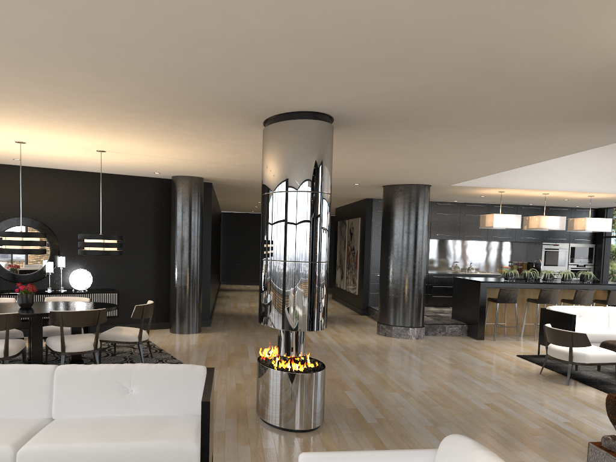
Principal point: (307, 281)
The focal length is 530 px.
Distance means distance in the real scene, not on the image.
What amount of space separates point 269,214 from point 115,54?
73.5 inches

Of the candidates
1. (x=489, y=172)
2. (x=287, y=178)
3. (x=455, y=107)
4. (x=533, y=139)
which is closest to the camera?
(x=455, y=107)

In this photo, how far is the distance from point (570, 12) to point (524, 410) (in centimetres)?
409

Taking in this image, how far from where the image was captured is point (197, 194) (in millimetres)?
9191

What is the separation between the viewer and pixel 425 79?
136 inches

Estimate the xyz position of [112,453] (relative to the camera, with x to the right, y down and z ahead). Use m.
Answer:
(-1.06, 0.93, 2.88)

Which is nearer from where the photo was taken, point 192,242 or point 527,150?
point 527,150

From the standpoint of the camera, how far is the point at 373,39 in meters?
2.83

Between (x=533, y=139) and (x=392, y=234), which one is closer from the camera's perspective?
(x=533, y=139)

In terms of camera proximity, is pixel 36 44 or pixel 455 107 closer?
pixel 36 44

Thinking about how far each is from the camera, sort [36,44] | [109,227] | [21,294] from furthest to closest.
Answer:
1. [109,227]
2. [21,294]
3. [36,44]

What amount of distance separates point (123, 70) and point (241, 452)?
114 inches

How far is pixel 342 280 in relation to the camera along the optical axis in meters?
14.6

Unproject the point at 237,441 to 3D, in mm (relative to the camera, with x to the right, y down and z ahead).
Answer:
(-578, 1314, 4380)

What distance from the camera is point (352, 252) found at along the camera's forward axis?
531 inches

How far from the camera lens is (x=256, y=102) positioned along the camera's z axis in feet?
13.7

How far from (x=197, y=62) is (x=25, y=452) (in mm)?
2451

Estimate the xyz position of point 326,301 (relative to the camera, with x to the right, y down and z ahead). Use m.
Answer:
(0.17, 0.18, 4.70)

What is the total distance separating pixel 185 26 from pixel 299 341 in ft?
9.45

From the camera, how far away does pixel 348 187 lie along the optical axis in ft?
33.2

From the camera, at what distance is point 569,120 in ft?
14.6

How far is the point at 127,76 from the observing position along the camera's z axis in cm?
361

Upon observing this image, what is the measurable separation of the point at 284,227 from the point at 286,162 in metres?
0.55
